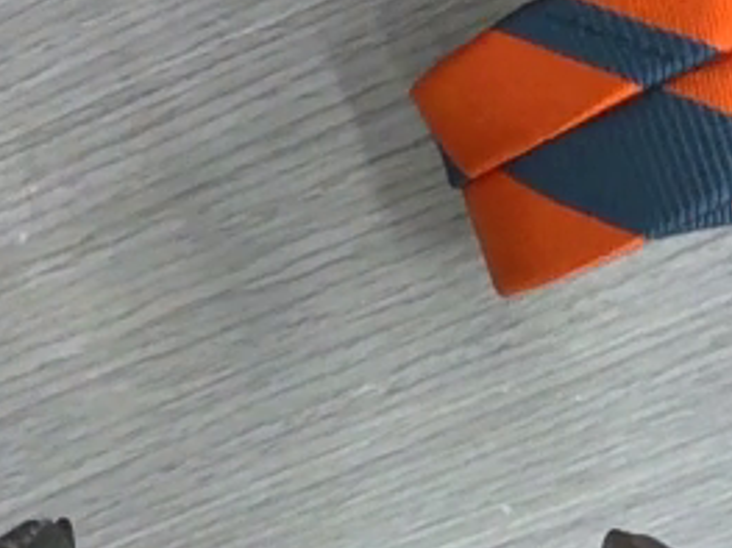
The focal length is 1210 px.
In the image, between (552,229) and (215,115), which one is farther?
(215,115)

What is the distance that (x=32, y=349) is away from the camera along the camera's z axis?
0.723ft

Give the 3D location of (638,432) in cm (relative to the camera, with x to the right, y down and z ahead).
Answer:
(5.2, 3.1, 23.0)

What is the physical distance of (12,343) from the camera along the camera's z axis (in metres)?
0.220

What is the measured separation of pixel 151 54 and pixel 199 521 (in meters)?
0.089

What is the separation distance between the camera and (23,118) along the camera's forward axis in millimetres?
207

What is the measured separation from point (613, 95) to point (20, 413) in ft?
0.399

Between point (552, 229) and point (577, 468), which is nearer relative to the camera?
point (552, 229)

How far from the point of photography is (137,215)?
21.3 centimetres

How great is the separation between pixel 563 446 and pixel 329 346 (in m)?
0.049

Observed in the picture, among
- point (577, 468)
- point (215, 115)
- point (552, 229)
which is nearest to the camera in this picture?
point (552, 229)

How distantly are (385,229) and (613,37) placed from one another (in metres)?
0.055

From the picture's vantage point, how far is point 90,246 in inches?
8.45

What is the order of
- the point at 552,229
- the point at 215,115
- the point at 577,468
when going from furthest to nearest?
1. the point at 577,468
2. the point at 215,115
3. the point at 552,229

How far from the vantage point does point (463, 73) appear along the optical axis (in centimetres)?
18.5

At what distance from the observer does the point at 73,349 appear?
22.1 cm

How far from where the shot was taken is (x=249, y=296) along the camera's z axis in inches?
8.60

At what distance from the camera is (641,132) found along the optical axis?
0.183 meters

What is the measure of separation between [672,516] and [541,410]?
36 millimetres

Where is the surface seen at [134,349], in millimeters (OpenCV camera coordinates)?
(-43, 14, 221)

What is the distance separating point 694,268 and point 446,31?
6.2cm

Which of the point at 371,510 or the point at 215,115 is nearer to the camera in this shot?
the point at 215,115

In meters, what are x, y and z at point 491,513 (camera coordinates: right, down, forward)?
(0.025, 0.047, 0.234)
